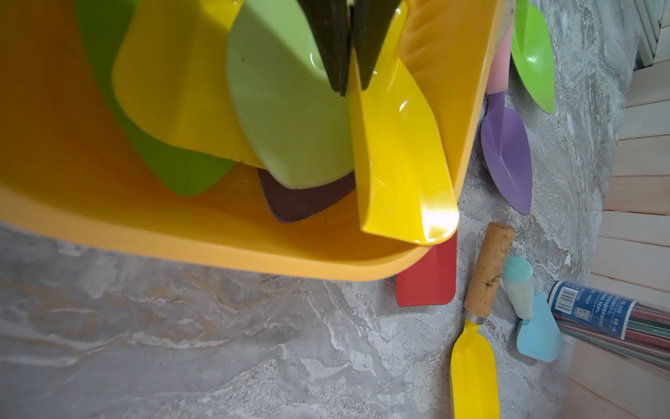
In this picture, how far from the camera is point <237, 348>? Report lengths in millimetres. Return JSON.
{"answer_mm": 131}
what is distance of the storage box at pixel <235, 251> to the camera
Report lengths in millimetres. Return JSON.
{"answer_mm": 65}
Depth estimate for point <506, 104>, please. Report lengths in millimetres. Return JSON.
{"answer_mm": 238}
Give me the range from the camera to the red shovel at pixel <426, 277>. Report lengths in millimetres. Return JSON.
{"answer_mm": 176}
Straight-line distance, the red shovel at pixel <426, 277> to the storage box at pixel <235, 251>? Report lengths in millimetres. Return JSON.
{"answer_mm": 148}
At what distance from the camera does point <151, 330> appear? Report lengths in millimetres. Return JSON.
{"answer_mm": 112}
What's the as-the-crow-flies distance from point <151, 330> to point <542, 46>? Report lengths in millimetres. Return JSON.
{"answer_mm": 388}
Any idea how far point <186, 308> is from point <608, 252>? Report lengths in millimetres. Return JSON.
{"answer_mm": 659}
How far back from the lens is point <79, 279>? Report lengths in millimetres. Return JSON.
{"answer_mm": 98}
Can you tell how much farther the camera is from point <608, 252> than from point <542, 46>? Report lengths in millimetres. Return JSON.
{"answer_mm": 198}
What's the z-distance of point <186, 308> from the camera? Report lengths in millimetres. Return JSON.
{"answer_mm": 118}
